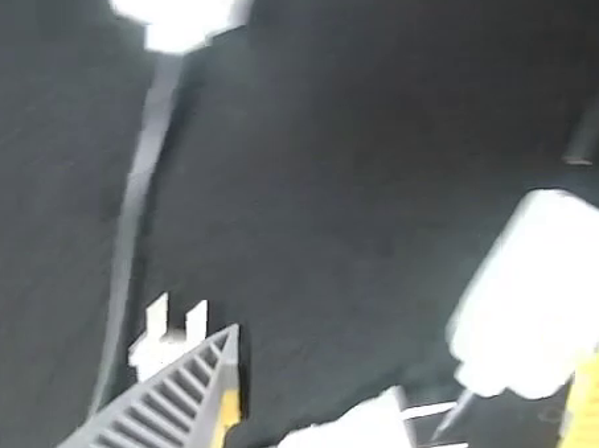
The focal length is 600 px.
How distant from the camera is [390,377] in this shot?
17.5 cm

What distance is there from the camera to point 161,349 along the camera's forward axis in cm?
18.3

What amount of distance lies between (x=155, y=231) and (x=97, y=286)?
2.6cm

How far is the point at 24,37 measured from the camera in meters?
0.180

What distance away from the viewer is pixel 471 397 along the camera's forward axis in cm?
17.2

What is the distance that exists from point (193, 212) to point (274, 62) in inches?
1.92

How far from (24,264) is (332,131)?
106mm

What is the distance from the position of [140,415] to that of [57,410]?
11.2cm

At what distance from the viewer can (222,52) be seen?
172 millimetres

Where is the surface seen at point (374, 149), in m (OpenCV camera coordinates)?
(0.021, -0.020, 0.169)

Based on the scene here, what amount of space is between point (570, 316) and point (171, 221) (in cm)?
11.0

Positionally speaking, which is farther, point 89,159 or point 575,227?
point 89,159

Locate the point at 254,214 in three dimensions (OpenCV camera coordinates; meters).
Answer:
(-0.013, -0.003, 0.176)

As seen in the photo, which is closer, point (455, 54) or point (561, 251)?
point (561, 251)

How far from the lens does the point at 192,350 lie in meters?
0.116

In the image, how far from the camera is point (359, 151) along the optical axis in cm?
17.0

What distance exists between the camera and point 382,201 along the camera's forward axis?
6.70 inches

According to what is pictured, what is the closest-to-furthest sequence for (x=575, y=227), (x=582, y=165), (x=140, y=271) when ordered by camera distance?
(x=575, y=227)
(x=582, y=165)
(x=140, y=271)

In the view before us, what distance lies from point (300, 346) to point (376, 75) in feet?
0.264

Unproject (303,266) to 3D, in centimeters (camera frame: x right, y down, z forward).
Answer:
(0.1, 1.2, 17.5)

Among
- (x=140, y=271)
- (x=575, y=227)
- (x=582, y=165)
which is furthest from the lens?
(x=140, y=271)

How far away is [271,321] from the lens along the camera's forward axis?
0.586 feet

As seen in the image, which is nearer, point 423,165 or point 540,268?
point 540,268
